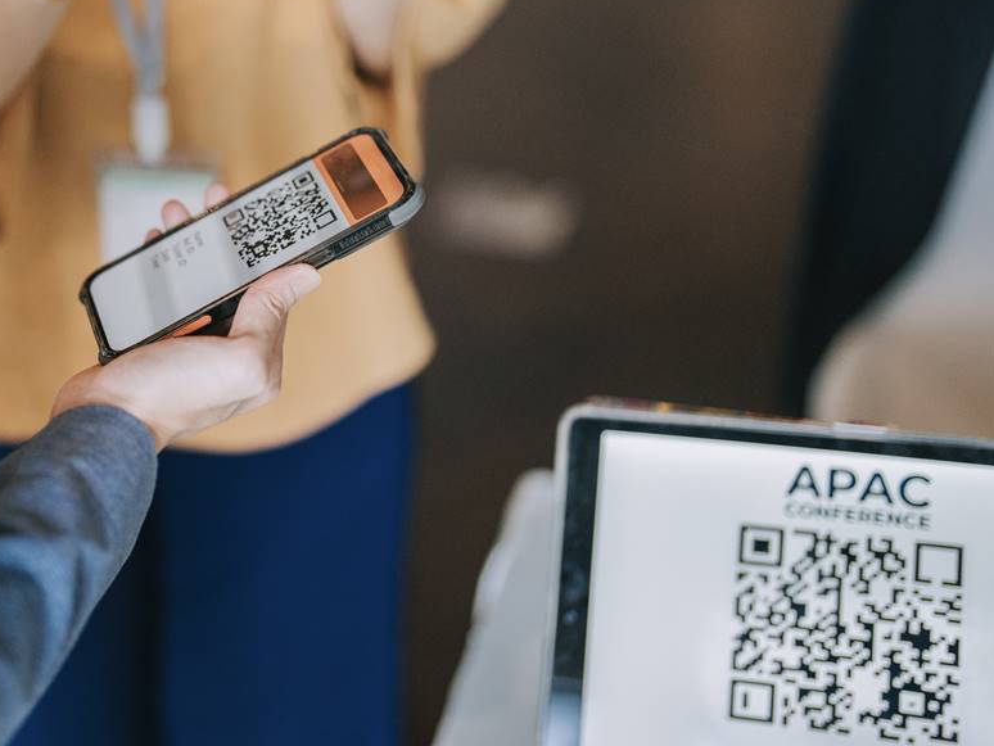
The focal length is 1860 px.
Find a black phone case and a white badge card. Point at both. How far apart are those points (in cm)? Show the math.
Black phone case: at (311, 254), depth ≈ 78.6 cm
White badge card: at (143, 199), depth ≈ 92.3 cm
Offset across the image ≈ 8.3 cm
Depth offset = 92.3 - 78.6 = 13.7 cm
Straight-line distance = sqrt(offset across the image^2 + depth offset^2) = sqrt(8.3^2 + 13.7^2) = 16.0 cm
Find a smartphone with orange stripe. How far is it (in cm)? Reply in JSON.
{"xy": [251, 243], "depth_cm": 79.7}
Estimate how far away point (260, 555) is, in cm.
107.1
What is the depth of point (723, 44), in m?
1.19
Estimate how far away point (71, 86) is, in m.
0.93
